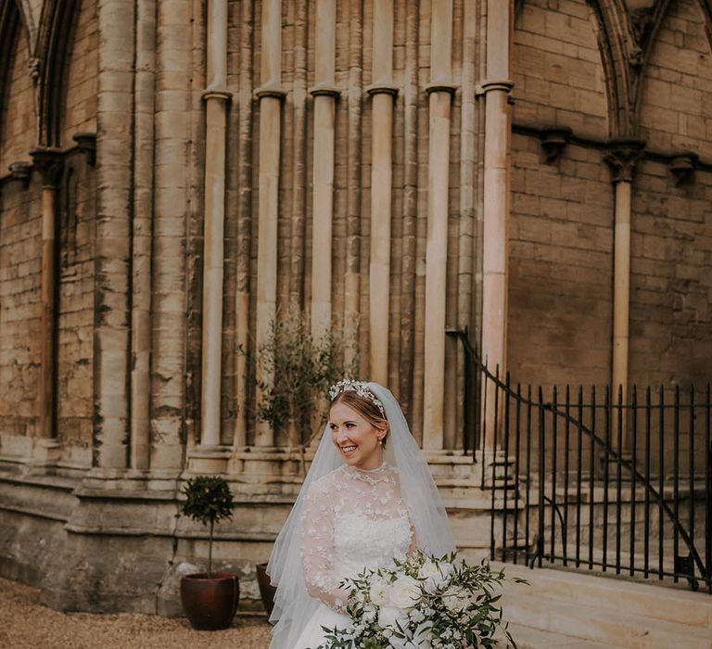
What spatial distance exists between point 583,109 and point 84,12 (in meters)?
4.98

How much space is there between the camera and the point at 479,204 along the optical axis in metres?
9.15

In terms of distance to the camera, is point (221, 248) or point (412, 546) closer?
point (412, 546)

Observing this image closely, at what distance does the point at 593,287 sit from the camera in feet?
35.7

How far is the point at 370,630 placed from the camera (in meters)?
3.78

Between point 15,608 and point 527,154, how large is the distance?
595 cm

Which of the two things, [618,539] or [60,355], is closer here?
[618,539]

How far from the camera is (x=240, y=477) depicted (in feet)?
29.6

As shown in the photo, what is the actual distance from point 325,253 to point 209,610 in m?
2.94

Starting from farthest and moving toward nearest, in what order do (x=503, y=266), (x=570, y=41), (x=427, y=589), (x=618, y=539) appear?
(x=570, y=41)
(x=503, y=266)
(x=618, y=539)
(x=427, y=589)

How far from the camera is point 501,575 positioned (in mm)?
3889

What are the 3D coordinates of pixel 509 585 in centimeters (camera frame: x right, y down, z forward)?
(102, 174, 756)

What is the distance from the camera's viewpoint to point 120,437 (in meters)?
9.40

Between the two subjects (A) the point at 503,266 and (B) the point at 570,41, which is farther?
(B) the point at 570,41

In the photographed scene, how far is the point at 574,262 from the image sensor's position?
10.7 metres

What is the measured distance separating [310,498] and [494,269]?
5263 mm

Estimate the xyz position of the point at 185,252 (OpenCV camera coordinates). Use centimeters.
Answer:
(-141, -60, 938)

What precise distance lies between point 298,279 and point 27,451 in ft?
13.8

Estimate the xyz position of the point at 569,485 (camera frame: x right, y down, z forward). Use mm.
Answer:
(1889, 1422, 10016)

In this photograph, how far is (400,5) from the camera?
9266mm

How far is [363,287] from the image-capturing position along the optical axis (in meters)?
9.17

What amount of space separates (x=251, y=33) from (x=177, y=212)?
1.62 metres

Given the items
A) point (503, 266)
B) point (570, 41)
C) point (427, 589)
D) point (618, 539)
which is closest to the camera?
point (427, 589)
